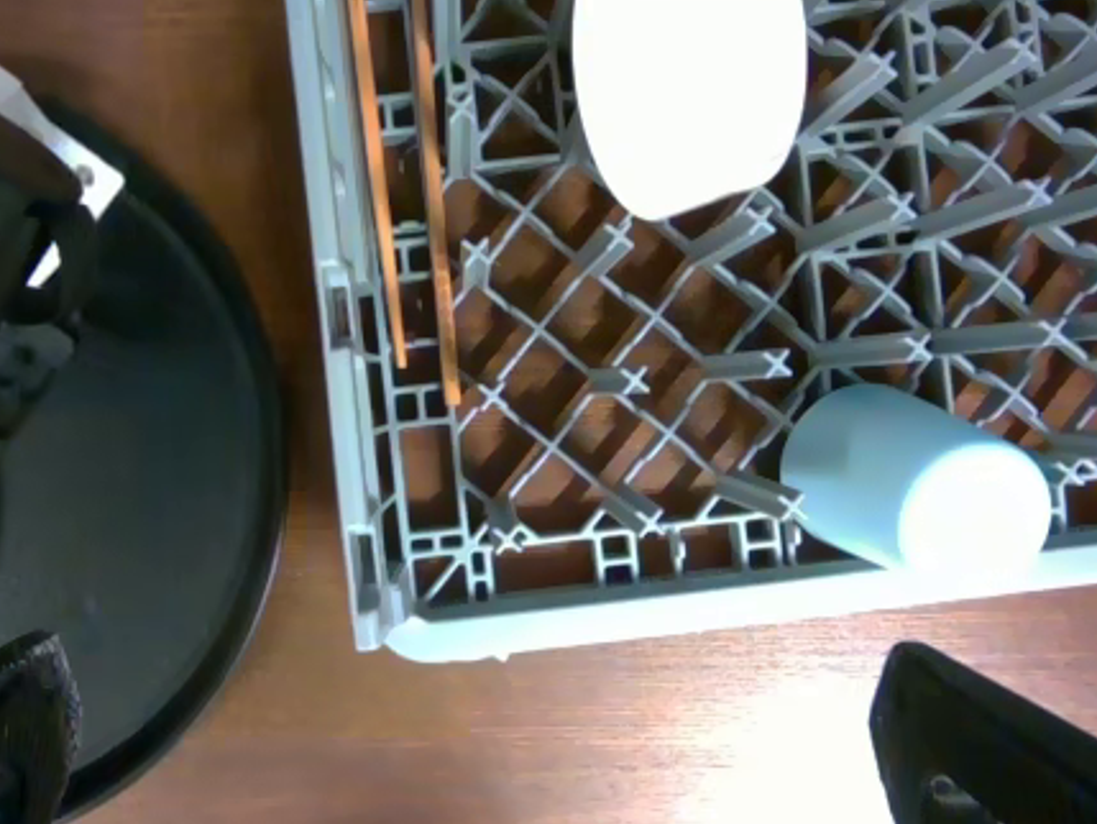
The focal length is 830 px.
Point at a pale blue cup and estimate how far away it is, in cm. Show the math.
Position in the image: (921, 495)
Endpoints: (883, 566), (948, 415)
Apparent span = sqrt((948 - 883)^2 + (566 - 415)^2) = 164 px
Real span ≈ 6.3 cm
Depth = focal length * real span / apparent span = 830 * 6.3 / 164 = 31.9 cm
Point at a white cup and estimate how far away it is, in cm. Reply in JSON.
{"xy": [691, 47], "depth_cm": 29.8}
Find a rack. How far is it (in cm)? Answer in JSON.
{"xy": [678, 597], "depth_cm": 37.7}
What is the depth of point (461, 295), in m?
0.386
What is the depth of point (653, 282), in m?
0.395
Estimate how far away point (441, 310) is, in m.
0.381
